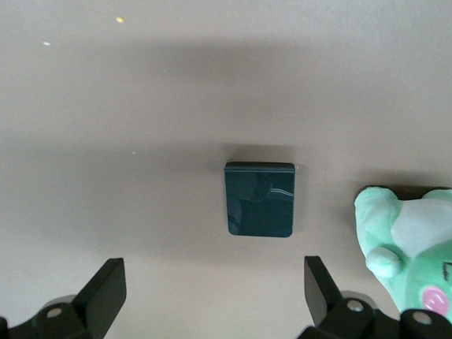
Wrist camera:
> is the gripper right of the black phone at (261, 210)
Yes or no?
No.
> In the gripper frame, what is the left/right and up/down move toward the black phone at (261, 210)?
Right by 4 cm, then down by 2 cm.
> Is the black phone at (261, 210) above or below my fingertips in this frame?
Above.
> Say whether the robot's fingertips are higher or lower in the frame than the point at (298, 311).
Higher.
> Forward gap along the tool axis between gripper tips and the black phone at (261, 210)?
16 cm.
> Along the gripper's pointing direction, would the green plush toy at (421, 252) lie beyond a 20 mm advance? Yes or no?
Yes.
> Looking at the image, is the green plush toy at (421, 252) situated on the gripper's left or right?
Right.
